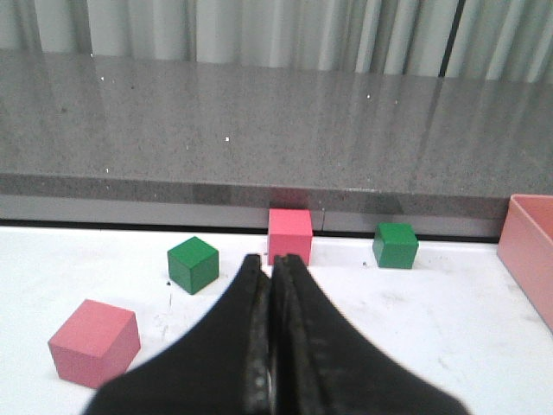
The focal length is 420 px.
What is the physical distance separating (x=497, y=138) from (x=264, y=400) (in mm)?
879

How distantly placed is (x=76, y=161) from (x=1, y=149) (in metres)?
0.125

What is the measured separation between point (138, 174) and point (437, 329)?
45.5 cm

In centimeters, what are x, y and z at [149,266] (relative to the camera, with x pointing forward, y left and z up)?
(59.1, 17.7, -10.9)

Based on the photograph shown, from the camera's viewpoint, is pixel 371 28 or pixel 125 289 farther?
pixel 371 28

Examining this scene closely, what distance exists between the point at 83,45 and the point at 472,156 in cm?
101.4

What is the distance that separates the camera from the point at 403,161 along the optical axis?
709 mm

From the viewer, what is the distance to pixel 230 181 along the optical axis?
61.9cm

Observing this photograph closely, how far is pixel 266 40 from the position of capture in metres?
1.132

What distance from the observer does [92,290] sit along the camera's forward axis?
1.796 ft

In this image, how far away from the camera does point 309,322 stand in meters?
0.083

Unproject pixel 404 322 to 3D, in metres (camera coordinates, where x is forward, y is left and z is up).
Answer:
(0.537, -0.161, -0.168)

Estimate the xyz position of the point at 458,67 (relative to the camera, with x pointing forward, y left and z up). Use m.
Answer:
(1.169, -0.496, 0.329)

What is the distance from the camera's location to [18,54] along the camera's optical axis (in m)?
1.080

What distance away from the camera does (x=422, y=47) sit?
45.43 inches

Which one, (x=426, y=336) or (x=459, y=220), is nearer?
(x=426, y=336)

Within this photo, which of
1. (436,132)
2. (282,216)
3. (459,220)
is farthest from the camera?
(436,132)

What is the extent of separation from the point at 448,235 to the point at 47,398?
576 millimetres

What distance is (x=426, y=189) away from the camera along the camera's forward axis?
0.634 m

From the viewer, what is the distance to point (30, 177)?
1.981ft

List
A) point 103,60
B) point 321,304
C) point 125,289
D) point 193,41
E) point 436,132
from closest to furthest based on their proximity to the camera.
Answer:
1. point 321,304
2. point 125,289
3. point 436,132
4. point 103,60
5. point 193,41

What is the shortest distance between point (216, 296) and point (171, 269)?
69 mm

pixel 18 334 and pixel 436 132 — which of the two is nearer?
pixel 18 334
